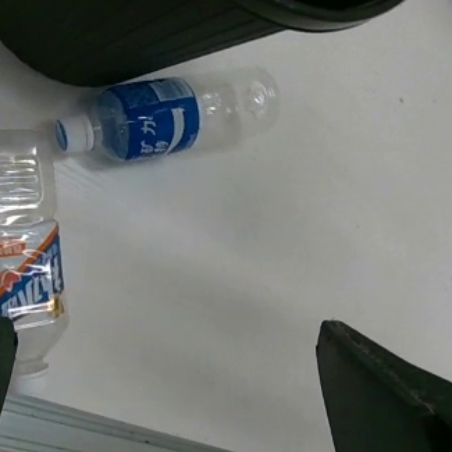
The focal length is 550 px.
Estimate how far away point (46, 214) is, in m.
0.40
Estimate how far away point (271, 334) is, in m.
0.60
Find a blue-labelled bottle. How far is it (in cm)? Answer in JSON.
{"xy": [142, 120], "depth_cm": 43.4}
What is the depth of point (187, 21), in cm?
28.4
